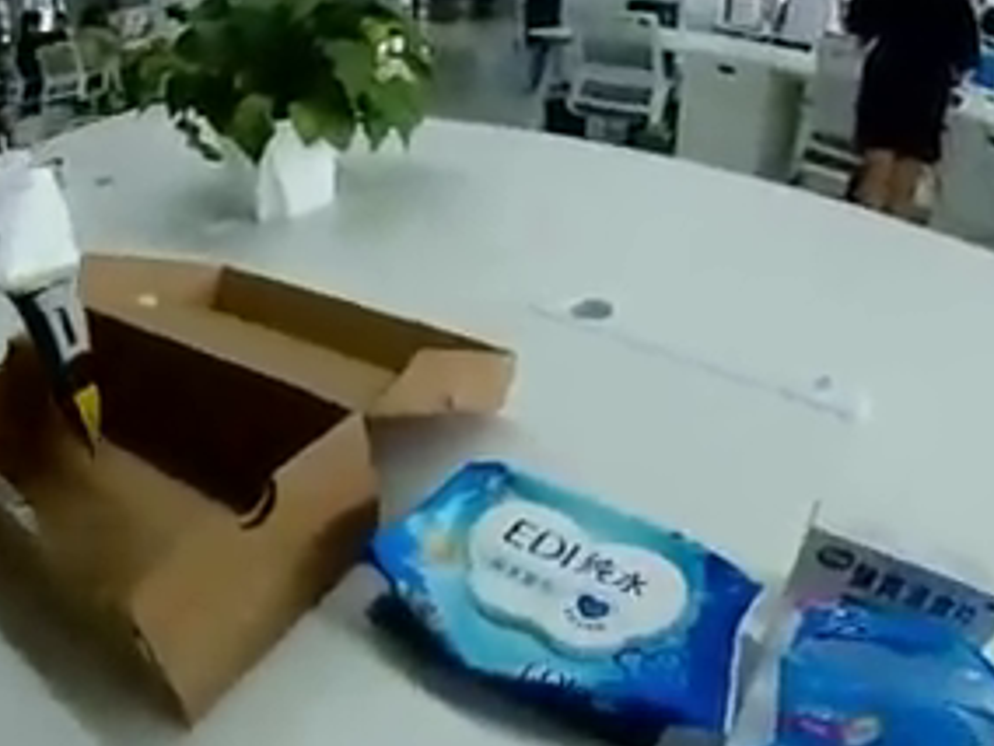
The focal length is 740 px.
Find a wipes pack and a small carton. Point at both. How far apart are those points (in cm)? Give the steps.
Wipes pack: at (554, 593), depth ≈ 33.8 cm
Small carton: at (197, 593), depth ≈ 28.6 cm
Difference in the image plane ≈ 15.2 cm
Depth difference = 33.8 - 28.6 = 5.2 cm
Total distance = √(difference in the image plane² + depth difference²) = √(15.2² + 5.2²) = 16.1 cm
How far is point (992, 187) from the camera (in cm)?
235.8
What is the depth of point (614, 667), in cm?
30.8
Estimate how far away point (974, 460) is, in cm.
49.1
